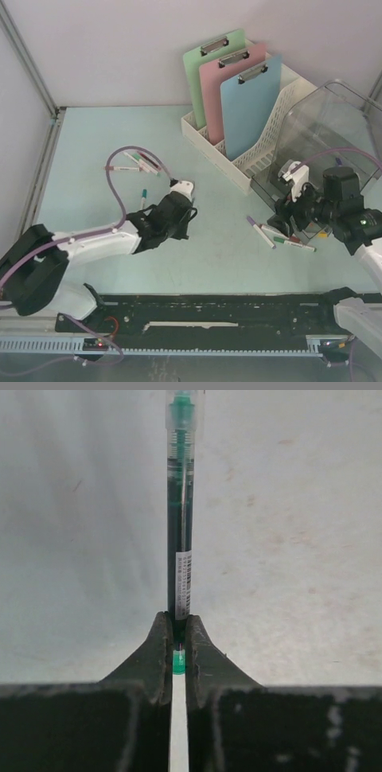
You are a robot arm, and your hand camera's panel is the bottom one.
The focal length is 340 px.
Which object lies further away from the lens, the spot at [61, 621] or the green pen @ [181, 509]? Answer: The spot at [61, 621].
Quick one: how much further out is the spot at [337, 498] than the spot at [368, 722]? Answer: 6.4 inches.
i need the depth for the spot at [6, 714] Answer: 1.3 inches.
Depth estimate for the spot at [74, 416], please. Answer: 6.9 inches.
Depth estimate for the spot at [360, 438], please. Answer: 7.6 inches.
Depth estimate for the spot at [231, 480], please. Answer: 7.4 inches.
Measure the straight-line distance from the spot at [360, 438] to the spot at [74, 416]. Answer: 6.2 inches.
